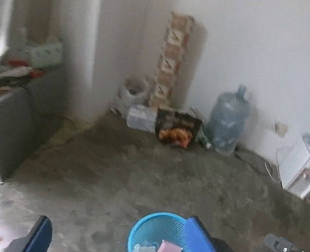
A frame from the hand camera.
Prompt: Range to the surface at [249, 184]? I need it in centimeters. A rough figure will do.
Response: It's about 126 cm away.

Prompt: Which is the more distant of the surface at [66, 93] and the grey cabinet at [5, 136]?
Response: The surface at [66, 93] is more distant.

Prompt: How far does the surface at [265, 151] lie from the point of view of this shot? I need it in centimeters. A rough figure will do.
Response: Looks like 157 cm.

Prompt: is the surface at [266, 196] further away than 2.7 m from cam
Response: No

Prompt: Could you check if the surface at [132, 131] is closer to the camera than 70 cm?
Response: No

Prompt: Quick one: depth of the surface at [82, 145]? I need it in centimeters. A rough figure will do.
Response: 114 cm or so.

